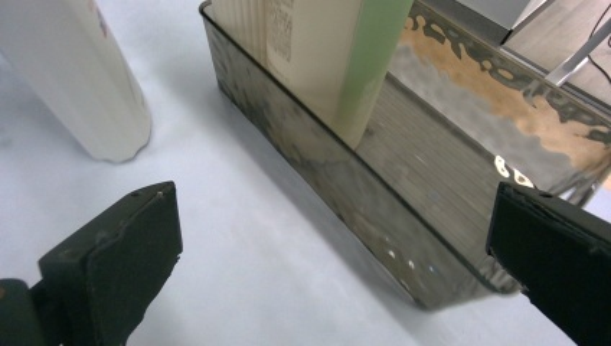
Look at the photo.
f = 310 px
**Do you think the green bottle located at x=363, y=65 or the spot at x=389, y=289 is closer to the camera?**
The green bottle located at x=363, y=65.

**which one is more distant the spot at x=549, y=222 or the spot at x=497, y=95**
The spot at x=497, y=95.

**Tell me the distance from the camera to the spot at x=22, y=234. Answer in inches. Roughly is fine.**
8 inches.

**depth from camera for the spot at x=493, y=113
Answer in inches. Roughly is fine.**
10 inches.

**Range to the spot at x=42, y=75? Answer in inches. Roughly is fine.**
7 inches.

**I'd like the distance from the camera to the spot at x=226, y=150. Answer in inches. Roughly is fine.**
10 inches.

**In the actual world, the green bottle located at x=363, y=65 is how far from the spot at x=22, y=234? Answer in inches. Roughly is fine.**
10 inches.

